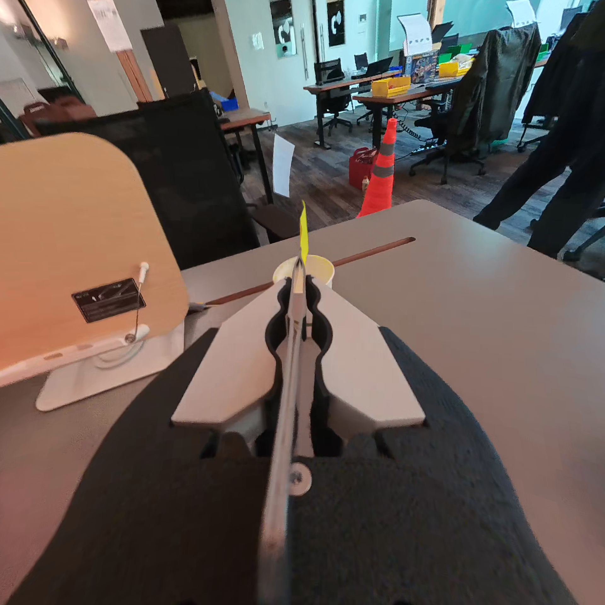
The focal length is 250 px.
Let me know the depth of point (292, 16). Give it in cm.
Maybe 497.3 cm.
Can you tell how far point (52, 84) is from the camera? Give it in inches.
184.7 in.
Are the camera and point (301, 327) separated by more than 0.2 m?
No.
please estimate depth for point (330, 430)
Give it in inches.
12.1 in or so.
